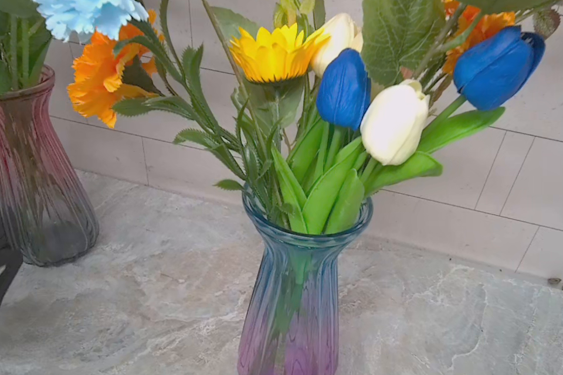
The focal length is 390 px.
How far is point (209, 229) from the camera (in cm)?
60.1
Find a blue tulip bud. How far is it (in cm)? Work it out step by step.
Location: (495, 68)
Edges: (482, 42), (521, 88)
Size in pixels = √((521 − 482)² + (88 − 42)²) = 60 px
Actual size ≈ 3.0 cm
Depth = focal length × actual size / size in pixels = 390 × 3.0 / 60 = 19.5 cm
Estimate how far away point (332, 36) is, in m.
0.271
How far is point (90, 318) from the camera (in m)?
0.458
